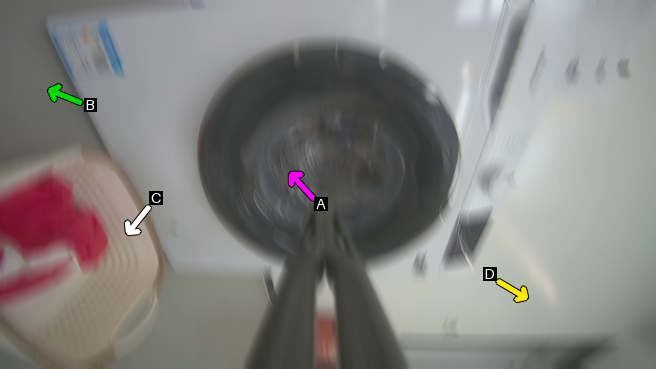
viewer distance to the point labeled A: 550 millimeters
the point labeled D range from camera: 966 millimeters
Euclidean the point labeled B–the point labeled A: 443 millimeters
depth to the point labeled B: 404 millimeters
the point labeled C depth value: 464 millimeters
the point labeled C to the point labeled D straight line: 1323 millimeters
